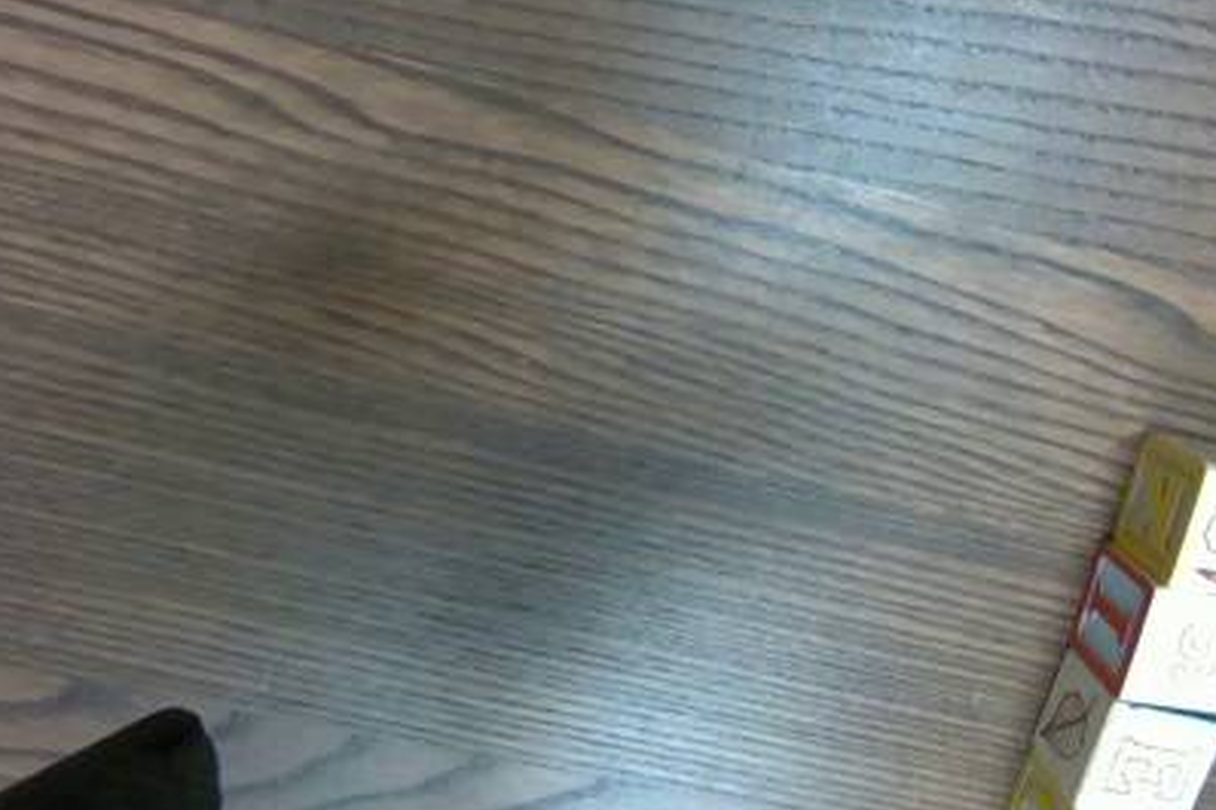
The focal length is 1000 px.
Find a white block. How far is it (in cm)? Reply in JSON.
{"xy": [1168, 643], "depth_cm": 22.9}
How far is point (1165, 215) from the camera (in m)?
0.234
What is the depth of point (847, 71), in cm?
22.1
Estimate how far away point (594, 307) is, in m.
0.230
